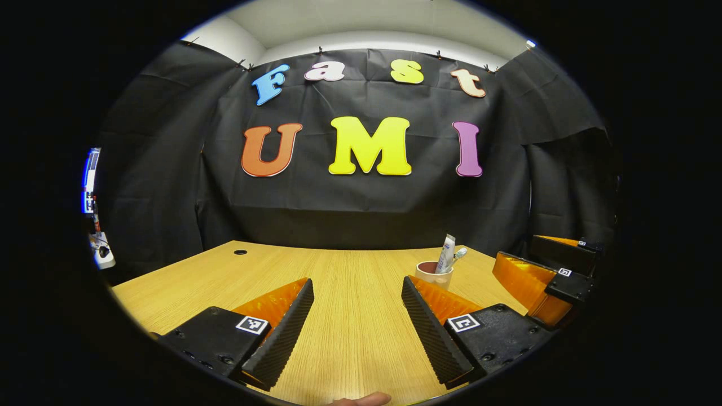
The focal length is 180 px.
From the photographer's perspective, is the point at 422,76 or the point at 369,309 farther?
the point at 422,76

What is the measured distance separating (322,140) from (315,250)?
0.52 metres

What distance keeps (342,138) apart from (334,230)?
1.438 feet

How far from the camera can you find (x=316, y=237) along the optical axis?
2.323ft

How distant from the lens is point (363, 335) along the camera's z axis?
0.755 feet

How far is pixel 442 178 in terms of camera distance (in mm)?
703

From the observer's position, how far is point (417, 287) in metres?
0.12

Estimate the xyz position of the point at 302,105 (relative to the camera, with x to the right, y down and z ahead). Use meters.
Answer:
(-0.271, -0.564, 0.713)

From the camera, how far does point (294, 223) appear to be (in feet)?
2.29

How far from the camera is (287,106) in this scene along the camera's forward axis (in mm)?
707

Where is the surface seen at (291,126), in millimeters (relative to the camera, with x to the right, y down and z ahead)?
(-305, -424, 709)

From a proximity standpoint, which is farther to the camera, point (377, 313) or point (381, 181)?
point (381, 181)

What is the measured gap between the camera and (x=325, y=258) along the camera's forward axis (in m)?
0.61

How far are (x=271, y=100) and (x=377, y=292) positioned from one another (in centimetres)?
104.2

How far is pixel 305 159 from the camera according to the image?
71.0 cm

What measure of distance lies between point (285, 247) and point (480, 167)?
3.169 feet

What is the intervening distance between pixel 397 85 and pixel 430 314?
1010mm

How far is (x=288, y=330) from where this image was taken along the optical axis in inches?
2.77

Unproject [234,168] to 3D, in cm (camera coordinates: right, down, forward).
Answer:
(-57.5, -20.6, 67.3)

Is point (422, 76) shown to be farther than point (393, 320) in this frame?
Yes

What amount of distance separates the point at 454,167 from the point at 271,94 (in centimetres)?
100.5
